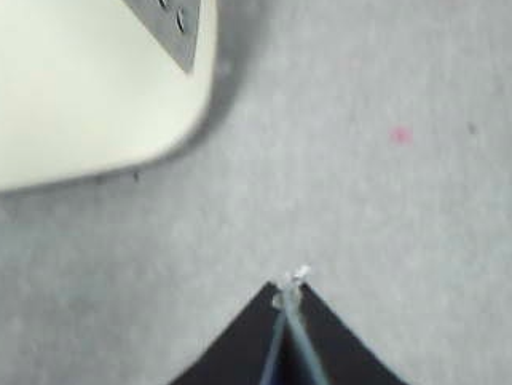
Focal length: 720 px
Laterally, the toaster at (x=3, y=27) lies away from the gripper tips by 0.121 meters left.
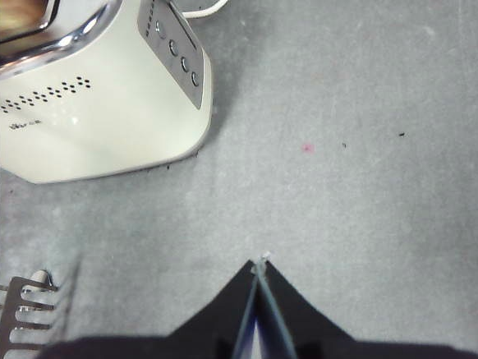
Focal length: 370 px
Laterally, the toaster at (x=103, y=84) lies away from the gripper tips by 0.123 meters left.
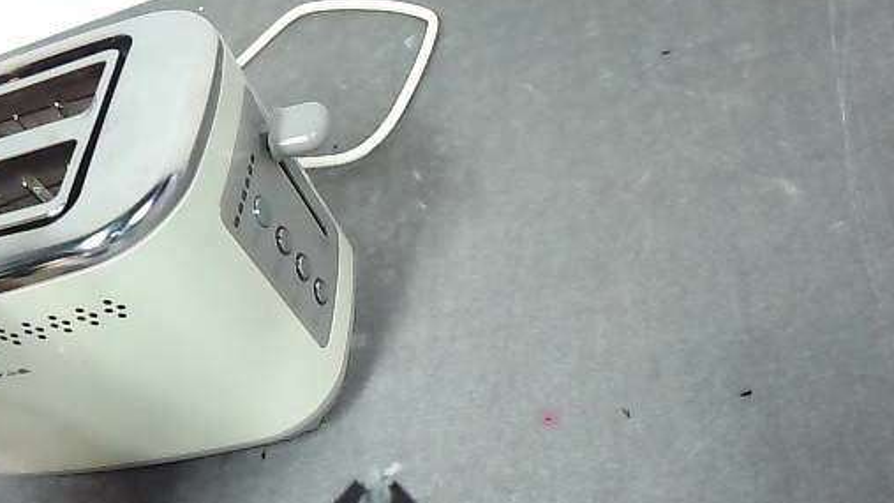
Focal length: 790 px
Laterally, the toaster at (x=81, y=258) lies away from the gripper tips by 0.115 meters left.
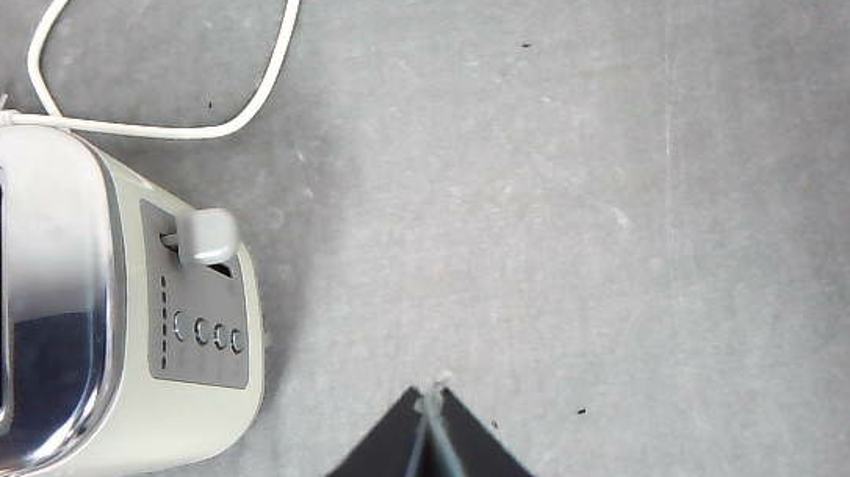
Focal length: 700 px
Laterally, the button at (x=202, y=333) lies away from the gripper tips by 0.120 meters left.
